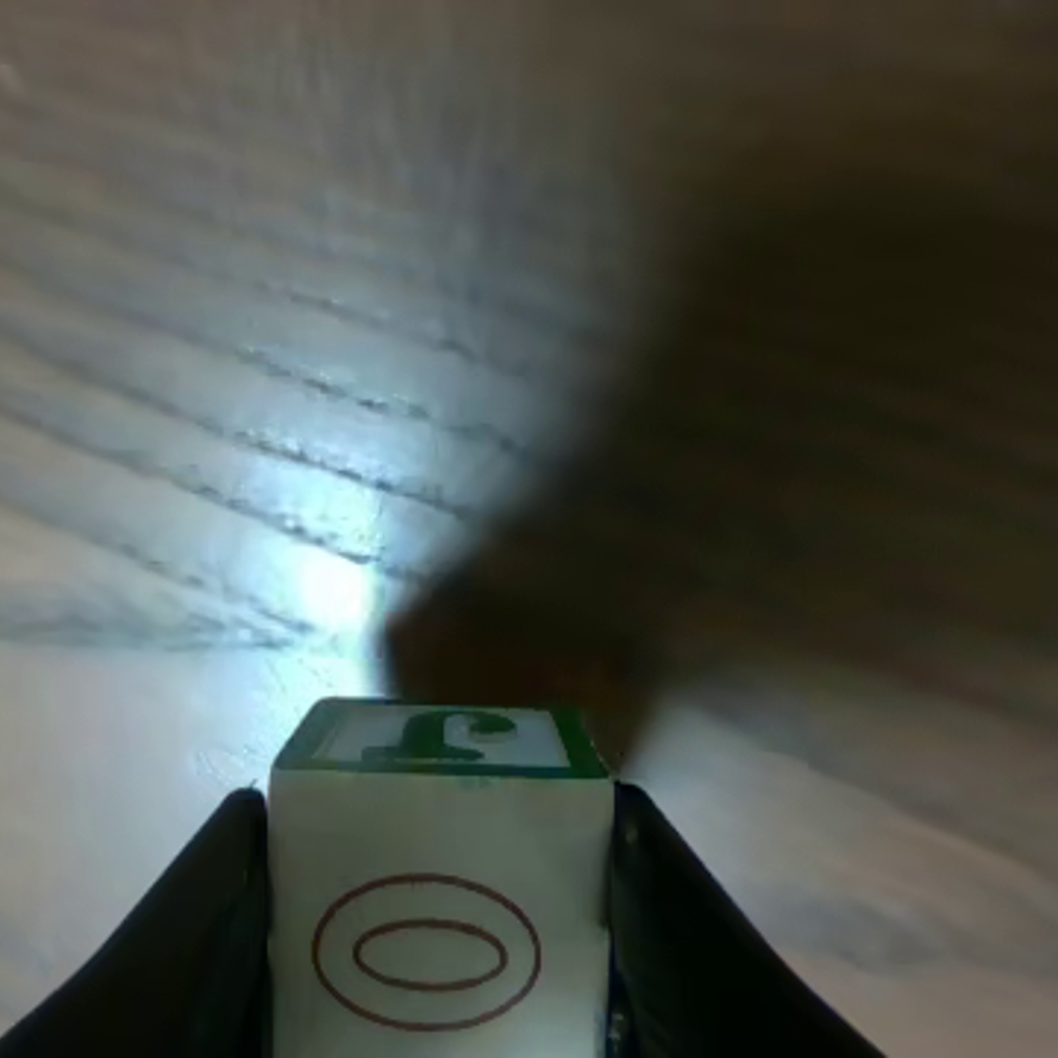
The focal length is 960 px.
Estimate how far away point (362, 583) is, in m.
0.114
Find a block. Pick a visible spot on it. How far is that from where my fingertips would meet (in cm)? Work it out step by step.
Where the fingertips would meet: pixel (421, 875), depth: about 9.5 cm
Block: pixel (442, 803), depth: about 8.0 cm
Forward = object depth - fingertip depth = 8.0 - 9.5 = -1.5 cm
Right of the fingertips: about 0.2 cm
Down from the fingertips: about -1.1 cm
Total distance = sqrt(forward^2 + right^2 + down^2) = sqrt((-1.5)^2 + 0.2^2 + (-1.1)^2) = 1.9 cm
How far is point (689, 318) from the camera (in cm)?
9.7
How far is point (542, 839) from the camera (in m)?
0.081
